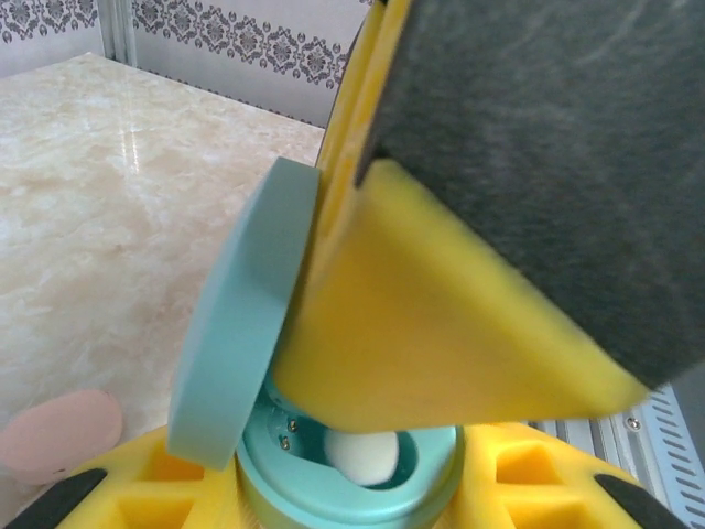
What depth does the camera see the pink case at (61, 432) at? About 238mm
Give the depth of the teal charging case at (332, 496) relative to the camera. About 70mm
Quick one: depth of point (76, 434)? About 239mm
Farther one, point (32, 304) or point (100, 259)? Point (100, 259)
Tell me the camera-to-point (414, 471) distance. About 73mm
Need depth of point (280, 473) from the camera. About 71mm
